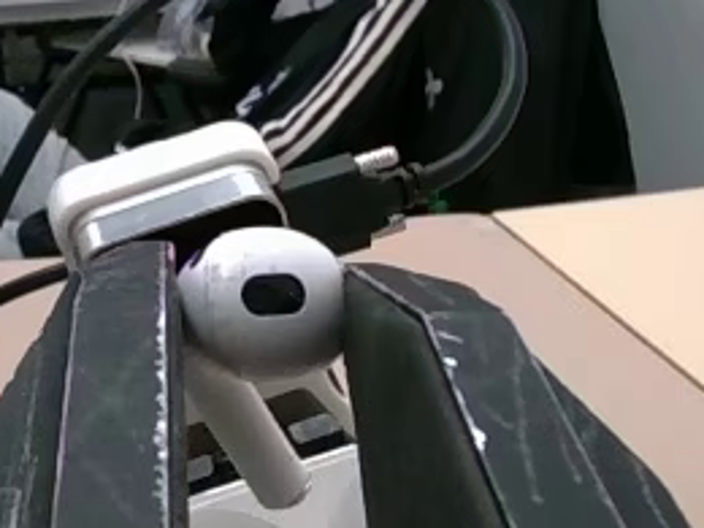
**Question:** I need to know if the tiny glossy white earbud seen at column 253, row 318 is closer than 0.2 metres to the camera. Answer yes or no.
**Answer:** Yes.

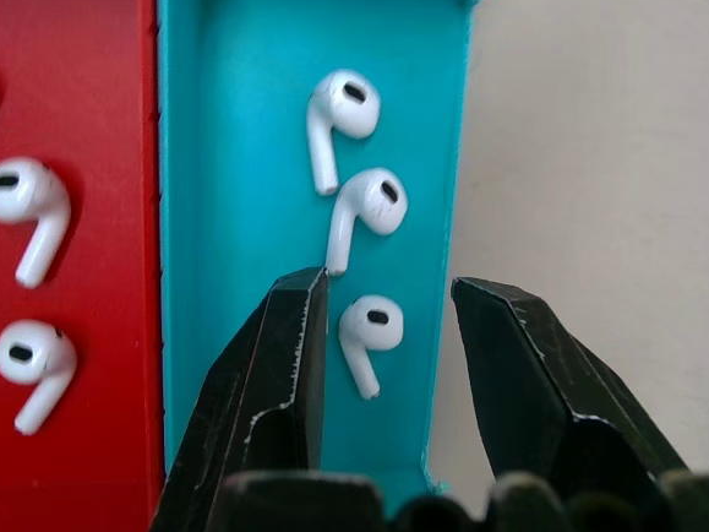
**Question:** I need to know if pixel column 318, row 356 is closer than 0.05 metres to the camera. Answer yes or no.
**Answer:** No.

